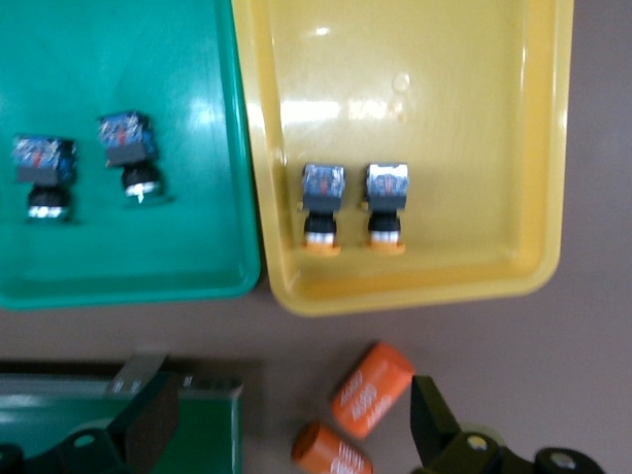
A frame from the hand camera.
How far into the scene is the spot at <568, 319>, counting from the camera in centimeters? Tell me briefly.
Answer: Approximately 40.0 cm.
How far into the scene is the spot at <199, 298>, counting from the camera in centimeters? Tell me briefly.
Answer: Approximately 36.8 cm.
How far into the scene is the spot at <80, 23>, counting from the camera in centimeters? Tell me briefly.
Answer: Approximately 33.4 cm.
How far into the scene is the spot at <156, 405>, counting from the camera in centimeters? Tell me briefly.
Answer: Approximately 13.1 cm.
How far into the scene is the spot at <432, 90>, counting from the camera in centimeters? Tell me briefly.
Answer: Approximately 34.8 cm.
